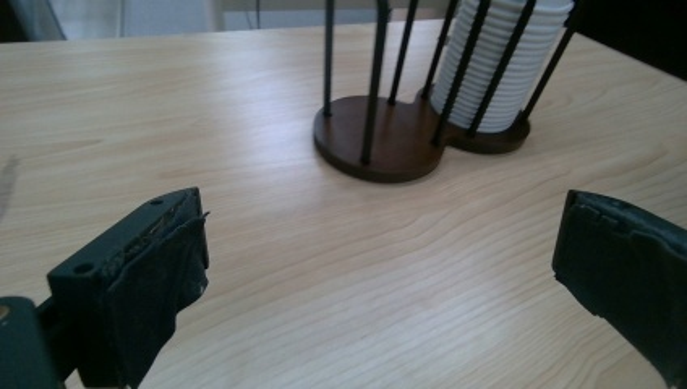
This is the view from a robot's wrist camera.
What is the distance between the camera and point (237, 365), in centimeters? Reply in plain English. Point (237, 365) has a depth from the camera of 15.9 centimeters.
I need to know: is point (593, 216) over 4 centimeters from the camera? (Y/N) Y
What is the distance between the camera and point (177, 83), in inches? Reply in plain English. The depth of point (177, 83) is 12.9 inches.
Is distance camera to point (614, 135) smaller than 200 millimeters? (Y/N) N
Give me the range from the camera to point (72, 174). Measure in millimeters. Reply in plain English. Relative to the camera, point (72, 174) sits at a depth of 233 millimeters.
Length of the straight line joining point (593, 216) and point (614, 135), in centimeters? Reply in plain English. distance from point (593, 216) to point (614, 135) is roughly 35.1 centimeters
